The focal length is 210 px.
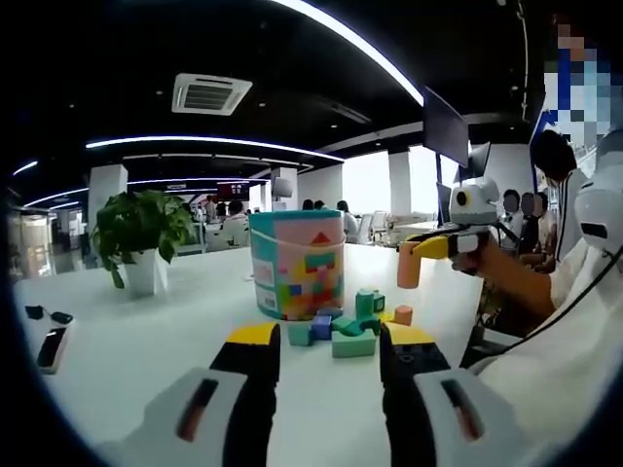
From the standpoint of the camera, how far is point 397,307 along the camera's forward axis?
0.314 metres

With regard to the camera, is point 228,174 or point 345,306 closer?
point 345,306

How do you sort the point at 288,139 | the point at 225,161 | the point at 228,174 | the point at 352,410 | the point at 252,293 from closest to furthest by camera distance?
1. the point at 352,410
2. the point at 252,293
3. the point at 288,139
4. the point at 225,161
5. the point at 228,174

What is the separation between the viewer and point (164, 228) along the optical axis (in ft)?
1.387

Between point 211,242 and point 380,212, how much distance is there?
11.332 ft

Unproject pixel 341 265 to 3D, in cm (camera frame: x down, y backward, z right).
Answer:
(5.4, -39.4, 3.1)

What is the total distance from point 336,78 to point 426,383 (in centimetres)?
324.2

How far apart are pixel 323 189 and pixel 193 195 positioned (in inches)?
165.42

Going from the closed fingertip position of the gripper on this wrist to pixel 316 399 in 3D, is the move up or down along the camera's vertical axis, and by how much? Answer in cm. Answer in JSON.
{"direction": "down", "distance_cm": 12.9}

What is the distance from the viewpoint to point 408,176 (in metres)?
4.568

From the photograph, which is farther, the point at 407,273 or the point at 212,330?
the point at 212,330

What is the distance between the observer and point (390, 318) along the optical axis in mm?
324

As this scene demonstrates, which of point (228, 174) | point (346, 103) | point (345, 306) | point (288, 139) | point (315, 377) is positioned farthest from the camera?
point (228, 174)

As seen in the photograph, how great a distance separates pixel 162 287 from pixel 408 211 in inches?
193.26

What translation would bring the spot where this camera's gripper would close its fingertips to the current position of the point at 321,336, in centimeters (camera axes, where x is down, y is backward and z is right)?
(10.5, -17.2, -0.2)

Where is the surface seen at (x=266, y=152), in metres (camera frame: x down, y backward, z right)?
(-2.320, -5.157, -1.609)

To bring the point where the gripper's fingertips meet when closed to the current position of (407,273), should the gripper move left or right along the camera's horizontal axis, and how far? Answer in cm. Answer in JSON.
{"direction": "right", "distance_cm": 10.4}

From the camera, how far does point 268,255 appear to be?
0.351 meters

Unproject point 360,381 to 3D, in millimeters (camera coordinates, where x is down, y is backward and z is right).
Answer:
(175, -201, 43)

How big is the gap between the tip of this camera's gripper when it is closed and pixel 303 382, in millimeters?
151

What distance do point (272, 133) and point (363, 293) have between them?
460.5 cm

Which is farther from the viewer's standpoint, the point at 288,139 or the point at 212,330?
the point at 288,139

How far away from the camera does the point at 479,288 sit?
1.368ft

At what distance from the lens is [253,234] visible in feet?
1.205

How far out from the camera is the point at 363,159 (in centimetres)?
532.0

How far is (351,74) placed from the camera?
2215mm

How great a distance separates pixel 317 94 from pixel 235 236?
2.538 meters
